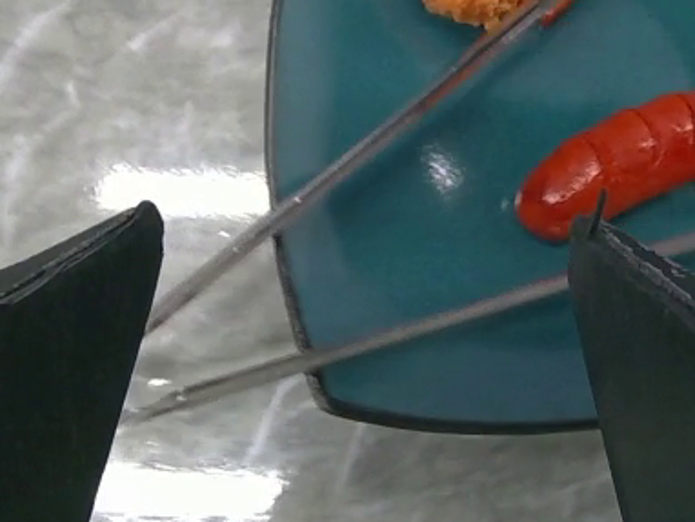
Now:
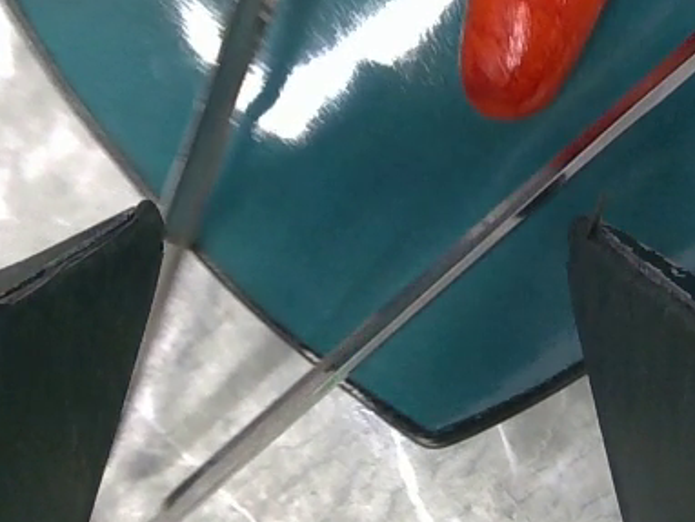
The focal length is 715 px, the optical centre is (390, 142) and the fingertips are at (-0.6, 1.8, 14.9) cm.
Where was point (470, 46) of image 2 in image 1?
[545, 168]
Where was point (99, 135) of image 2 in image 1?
[269, 57]
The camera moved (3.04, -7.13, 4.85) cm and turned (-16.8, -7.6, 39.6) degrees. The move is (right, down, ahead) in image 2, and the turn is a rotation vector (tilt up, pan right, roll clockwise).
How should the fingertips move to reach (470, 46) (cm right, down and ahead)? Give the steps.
Match in image 1: (545, 168)
Lens distortion: small
With the camera's turn undone = (545, 168) rotated by (16.8, 7.6, -39.6) degrees = (557, -183)
Disparity in y = -183 - 46 = -229 px
Pixels from centre = -183 - 142 = -325 px
Depth = (focal length × move down - pixels from centre × move ahead) / disparity = (715 × (-7.13) - (-325) × 4.85) / (-229) = (-5097.95 - (-1576.25)) / (-229) = -3521.7 / (-229) = 15.4 cm
Right of the camera = (x - centre x) × depth / focal length = (470 - 390) × 15.4 / 715 = 1.7 cm
Down from the camera = (y - centre y) × depth / focal length = (46 - 142) × 15.4 / 715 = -2.1 cm
Offset = (right, down, depth) - fingertips = (1.7, -2.1, 15.4) - (-0.6, 1.8, 14.9) = (2.3, -3.9, 0.5) cm
Between the fingers? no
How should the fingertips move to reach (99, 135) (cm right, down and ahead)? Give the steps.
Match in image 1: (269, 57)
Lens distortion: small
With the camera's turn undone = (269, 57) rotated by (16.8, 7.6, -39.6) degrees = (254, -76)
Disparity in y = -76 - 135 = -211 px
Pixels from centre = -76 - 142 = -218 px
Depth = (focal length × move down - pixels from centre × move ahead) / disparity = (715 × (-7.13) - (-218) × 4.85) / (-211) = (-5097.95 - (-1057.3)) / (-211) = -4040.65 / (-211) = 19.2 cm
Right of the camera = (x - centre x) × depth / focal length = (99 - 390) × 19.2 / 715 = -7.8 cm
Down from the camera = (y - centre y) × depth / focal length = (135 - 142) × 19.2 / 715 = -0.2 cm
Offset = (right, down, depth) - fingertips = (-7.8, -0.2, 19.2) - (-0.6, 1.8, 14.9) = (-7.2, -2.0, 4.3) cm
Between the fingers? no
